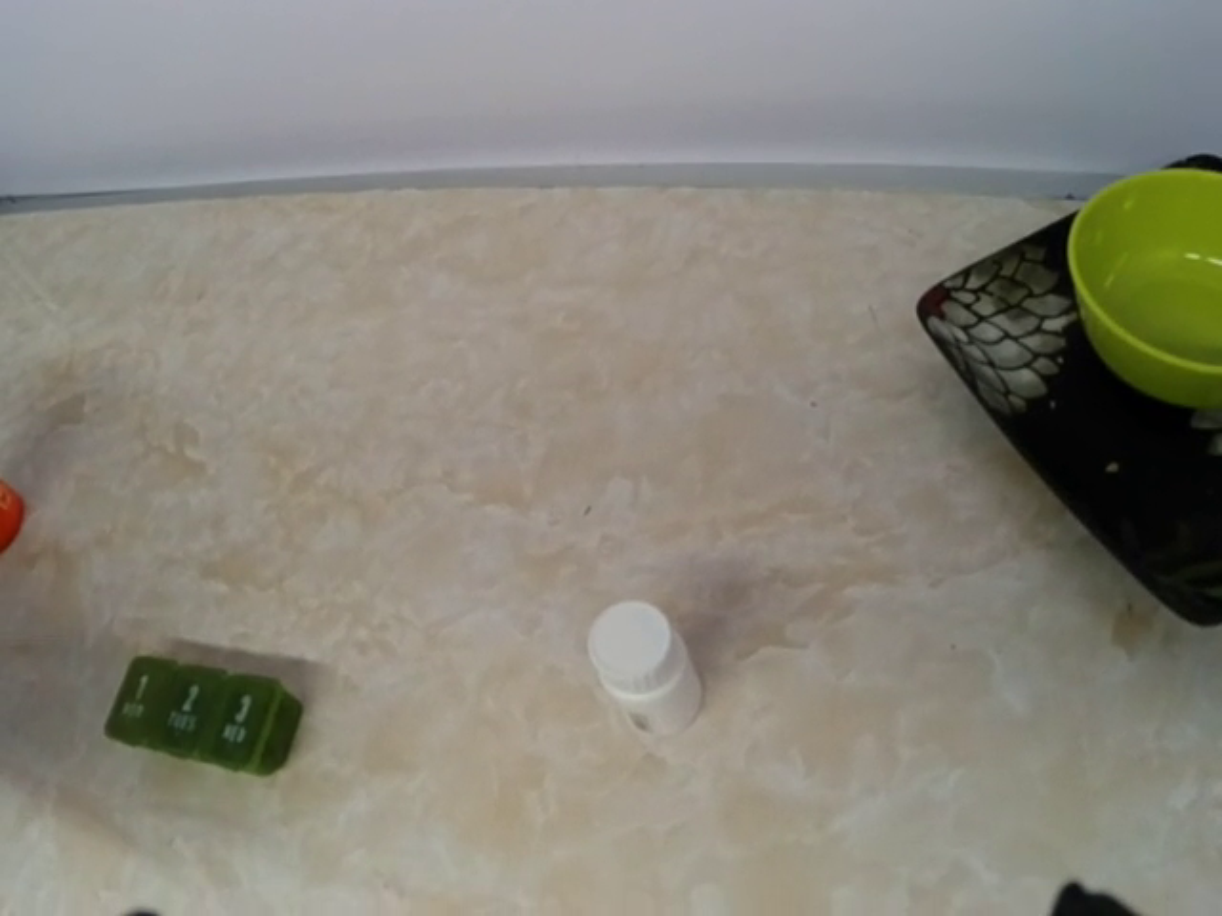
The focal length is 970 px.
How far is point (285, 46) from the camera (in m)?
0.571
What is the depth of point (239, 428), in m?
0.519
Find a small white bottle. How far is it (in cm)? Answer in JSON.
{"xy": [638, 653], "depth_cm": 32.4}
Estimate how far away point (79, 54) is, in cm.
61.7
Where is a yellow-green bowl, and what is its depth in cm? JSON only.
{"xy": [1148, 233], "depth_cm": 39.3}
